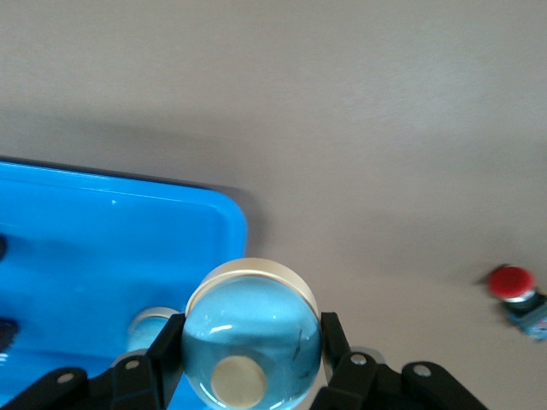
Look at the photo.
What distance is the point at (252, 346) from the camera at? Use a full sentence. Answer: Along the camera's viewing axis, the point at (252, 346) is 117 millimeters out.
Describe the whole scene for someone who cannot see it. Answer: A black gripper at the bottom of the view is around a rounded, see-through blue object with a cream rim. A bright blue tray with a few items in it sits to the left on a plain greyish-beige surface. Off to the right lies a small object with a round red top.
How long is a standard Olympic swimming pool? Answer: A standard Olympic swimming pool is 50 metres long.
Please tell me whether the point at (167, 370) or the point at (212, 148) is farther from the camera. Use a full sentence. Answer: Comparing the point at (167, 370) with the point at (212, 148), the object at greater depth is the point at (212, 148).
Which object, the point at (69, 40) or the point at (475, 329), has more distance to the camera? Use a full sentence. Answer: Checking the point at (69, 40) against the point at (475, 329), the farther from the camera turns out to be the point at (475, 329).
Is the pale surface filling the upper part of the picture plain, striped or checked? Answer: Plain
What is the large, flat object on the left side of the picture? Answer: A blue tray
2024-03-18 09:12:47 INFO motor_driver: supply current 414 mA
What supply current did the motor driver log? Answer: The motor driver logged a supply current of 414 mA.
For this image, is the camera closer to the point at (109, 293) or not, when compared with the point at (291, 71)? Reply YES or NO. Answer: NO
